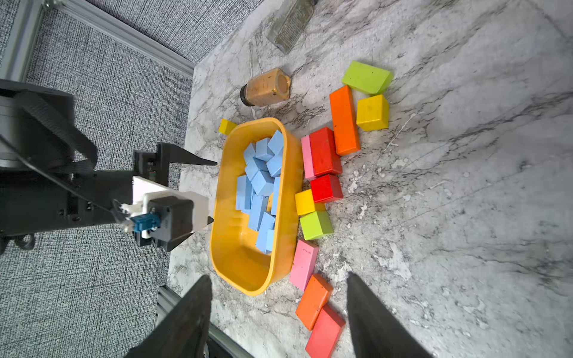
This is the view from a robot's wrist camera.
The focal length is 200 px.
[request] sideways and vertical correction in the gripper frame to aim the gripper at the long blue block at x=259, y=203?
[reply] To center the long blue block at x=259, y=203 on the tool axis, the gripper moves 4 cm to the left and 12 cm down.
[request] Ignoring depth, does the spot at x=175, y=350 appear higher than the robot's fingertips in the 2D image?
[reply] No.
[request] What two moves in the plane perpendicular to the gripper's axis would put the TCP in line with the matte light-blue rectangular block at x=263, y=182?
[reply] The gripper should go 3 cm to the left and 8 cm down.
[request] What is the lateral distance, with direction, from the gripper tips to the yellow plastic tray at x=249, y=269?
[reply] 6 cm to the left, roughly.
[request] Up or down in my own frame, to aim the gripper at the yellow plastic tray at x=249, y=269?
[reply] To aim directly at the yellow plastic tray at x=249, y=269, the end effector must shift, in its own frame, down.
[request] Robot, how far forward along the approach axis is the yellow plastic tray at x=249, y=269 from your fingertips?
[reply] 19 cm along the approach axis.
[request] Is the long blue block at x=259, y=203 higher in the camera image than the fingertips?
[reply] Yes.
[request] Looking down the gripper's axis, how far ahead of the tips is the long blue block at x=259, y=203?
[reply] 25 cm more.
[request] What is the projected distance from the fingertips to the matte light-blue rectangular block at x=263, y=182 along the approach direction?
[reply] 25 cm from the fingertips.
